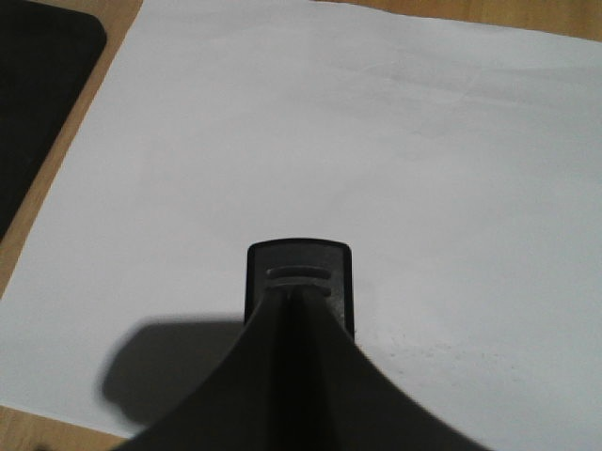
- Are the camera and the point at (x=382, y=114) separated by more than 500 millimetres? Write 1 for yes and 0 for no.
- 0
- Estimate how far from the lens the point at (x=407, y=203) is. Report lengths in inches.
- 8.6 inches
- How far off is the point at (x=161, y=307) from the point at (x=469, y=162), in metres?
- 0.160 metres
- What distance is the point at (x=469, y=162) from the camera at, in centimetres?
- 22.4 centimetres
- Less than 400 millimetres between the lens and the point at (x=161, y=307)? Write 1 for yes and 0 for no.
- 1
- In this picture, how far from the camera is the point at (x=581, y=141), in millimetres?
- 224 millimetres
